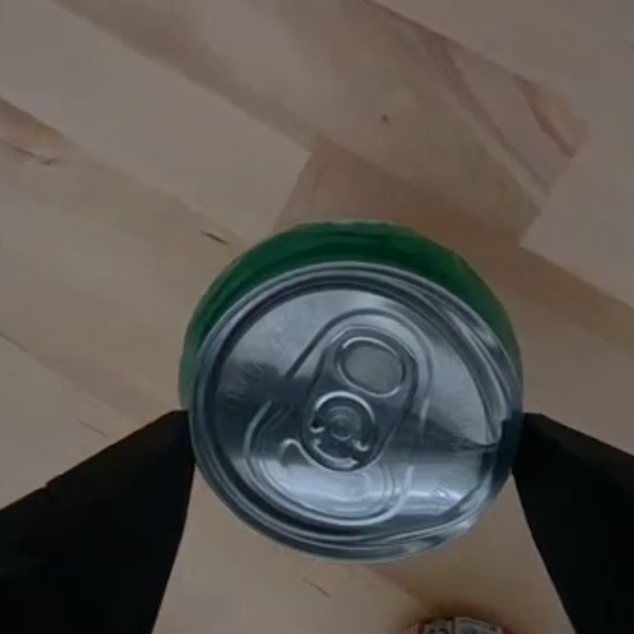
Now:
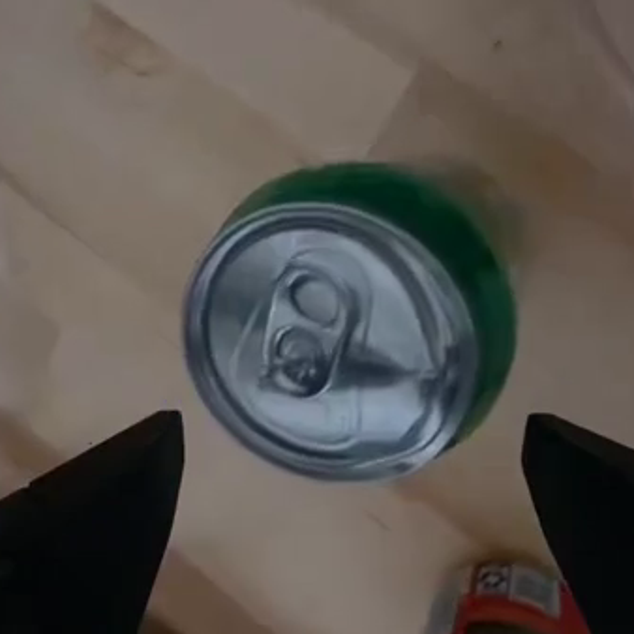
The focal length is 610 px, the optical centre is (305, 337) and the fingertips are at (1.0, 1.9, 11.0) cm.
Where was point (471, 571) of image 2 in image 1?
[417, 629]
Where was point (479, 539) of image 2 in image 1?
[423, 598]
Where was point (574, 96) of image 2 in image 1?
[458, 162]
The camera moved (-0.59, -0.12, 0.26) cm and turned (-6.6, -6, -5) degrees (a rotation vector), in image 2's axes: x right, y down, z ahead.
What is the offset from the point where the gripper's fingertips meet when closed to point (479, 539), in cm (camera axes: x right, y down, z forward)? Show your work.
In image 1: (423, 598)
Lens distortion: small, but the point shifts too little to triangulate reliably
Depth: about 24.2 cm
Right of the camera = (x - centre x) * depth / focal length = (479 - 305) * 24.2 / 610 = 6.9 cm
Down from the camera = (y - centre y) * depth / focal length = (539 - 337) * 24.2 / 610 = 8.0 cm
Offset = (right, down, depth) - fingertips = (6.9, 8.0, 24.2) - (1.0, 1.9, 11.0) = (5.9, 6.1, 13.2) cm
Between the fingers? no
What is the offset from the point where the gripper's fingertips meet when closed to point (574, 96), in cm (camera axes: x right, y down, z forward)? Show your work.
In image 1: (458, 162)
Lens distortion: small, but the point shifts too little to triangulate reliably
Depth: about 18.6 cm
Right of the camera = (x - centre x) * depth / focal length = (574 - 305) * 18.6 / 610 = 8.2 cm
Down from the camera = (y - centre y) * depth / focal length = (96 - 337) * 18.6 / 610 = -7.3 cm
Offset = (right, down, depth) - fingertips = (8.2, -7.3, 18.6) - (1.0, 1.9, 11.0) = (7.2, -9.2, 7.6) cm
Between the fingers? no
